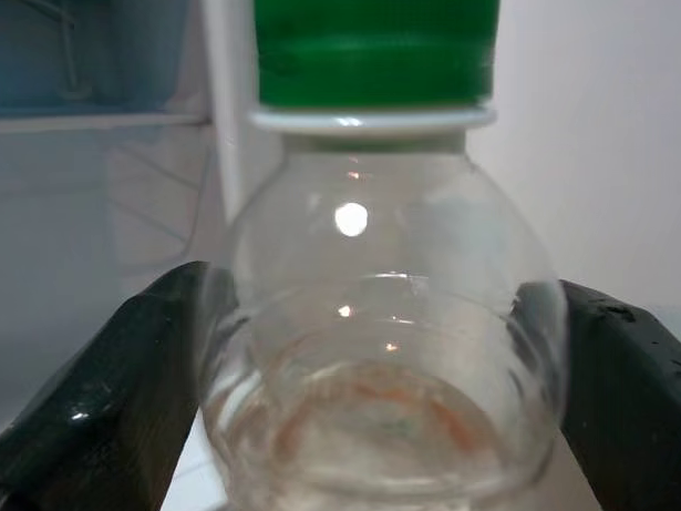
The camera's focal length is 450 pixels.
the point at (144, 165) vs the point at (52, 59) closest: point at (144, 165)
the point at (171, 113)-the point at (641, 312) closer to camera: point at (641, 312)
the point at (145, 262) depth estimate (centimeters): 36.4
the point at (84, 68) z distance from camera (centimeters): 41.6
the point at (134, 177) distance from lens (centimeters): 33.9
